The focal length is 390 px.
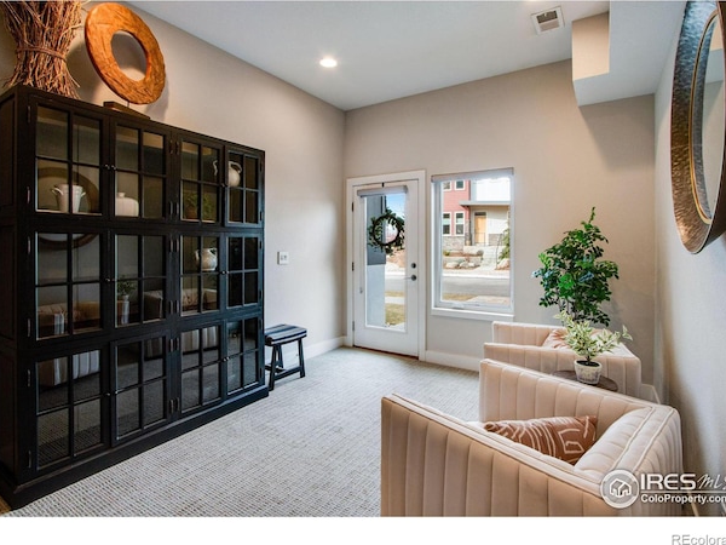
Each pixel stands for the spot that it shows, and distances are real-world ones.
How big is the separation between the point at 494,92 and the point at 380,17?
5.13ft

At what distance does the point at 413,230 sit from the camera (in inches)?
178

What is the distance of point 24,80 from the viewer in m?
2.13

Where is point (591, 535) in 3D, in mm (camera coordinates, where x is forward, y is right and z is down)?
(899, 522, 602)

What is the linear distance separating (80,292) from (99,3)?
1995mm

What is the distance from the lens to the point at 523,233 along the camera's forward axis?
3855mm

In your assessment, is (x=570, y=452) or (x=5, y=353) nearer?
(x=570, y=452)

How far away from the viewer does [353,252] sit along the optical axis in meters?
4.97

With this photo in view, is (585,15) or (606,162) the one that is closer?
(585,15)

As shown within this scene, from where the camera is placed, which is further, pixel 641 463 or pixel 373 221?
pixel 373 221

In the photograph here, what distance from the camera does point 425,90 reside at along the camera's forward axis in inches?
170

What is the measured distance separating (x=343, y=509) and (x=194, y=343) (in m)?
1.54

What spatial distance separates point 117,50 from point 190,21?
62 cm

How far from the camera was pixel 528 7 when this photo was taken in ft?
9.31

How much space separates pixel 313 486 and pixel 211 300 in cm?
151

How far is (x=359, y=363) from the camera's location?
4.31 metres

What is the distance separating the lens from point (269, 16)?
2951 mm

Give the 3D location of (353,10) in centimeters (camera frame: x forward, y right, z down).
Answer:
(286, -7, -191)

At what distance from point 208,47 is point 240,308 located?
2240mm

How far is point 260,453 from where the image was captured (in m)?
2.44

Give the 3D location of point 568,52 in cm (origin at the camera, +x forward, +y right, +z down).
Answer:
(346, 181, -193)

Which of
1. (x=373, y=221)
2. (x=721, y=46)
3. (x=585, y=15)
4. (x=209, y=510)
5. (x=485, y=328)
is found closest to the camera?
(x=721, y=46)

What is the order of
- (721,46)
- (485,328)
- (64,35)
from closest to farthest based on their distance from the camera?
1. (721,46)
2. (64,35)
3. (485,328)
